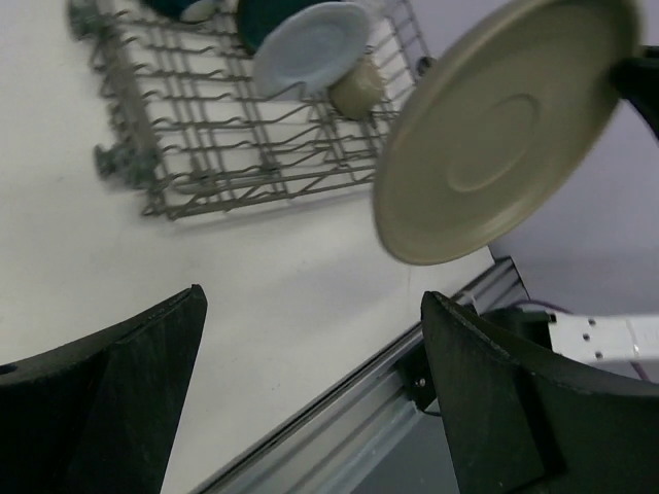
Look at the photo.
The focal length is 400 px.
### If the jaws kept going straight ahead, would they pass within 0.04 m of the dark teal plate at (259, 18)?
Nope.

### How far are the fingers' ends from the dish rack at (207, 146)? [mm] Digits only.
326

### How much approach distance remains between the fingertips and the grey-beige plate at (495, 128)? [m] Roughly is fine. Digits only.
0.08

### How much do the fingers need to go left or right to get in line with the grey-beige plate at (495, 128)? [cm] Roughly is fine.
right 8

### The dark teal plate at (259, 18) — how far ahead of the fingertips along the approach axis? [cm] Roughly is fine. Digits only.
41

